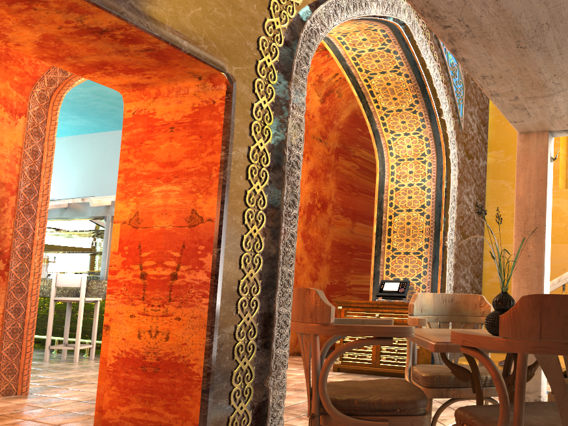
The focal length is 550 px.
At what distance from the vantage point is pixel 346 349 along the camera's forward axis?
251 centimetres

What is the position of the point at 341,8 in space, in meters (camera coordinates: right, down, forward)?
(0.52, -1.95, 5.45)

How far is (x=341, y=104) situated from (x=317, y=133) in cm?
80

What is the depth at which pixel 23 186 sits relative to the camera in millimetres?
6691

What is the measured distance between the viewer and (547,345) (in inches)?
68.7

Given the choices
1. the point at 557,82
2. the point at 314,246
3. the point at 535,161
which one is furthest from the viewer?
the point at 314,246

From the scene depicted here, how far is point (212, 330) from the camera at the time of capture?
4.19 meters

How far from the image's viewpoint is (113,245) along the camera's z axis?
4917 millimetres

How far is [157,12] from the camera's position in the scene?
3909 mm

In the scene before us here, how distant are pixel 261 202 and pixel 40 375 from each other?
478 cm

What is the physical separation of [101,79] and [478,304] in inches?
132

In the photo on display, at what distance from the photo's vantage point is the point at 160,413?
4.35m

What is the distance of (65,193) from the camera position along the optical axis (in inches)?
549

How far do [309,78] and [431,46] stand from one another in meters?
3.11

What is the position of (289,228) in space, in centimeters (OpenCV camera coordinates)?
(6, 13, 473)

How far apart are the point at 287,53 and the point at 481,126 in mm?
5490

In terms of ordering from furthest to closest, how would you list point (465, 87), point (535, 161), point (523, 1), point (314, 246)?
point (314, 246), point (465, 87), point (535, 161), point (523, 1)

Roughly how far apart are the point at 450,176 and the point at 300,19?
3.87 meters

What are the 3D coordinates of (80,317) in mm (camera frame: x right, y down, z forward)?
(-2907, 1580, 9280)

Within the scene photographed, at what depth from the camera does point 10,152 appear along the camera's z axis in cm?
664

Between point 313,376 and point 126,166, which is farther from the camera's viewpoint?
point 126,166

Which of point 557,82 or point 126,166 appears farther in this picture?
point 126,166

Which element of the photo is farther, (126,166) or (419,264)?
(419,264)
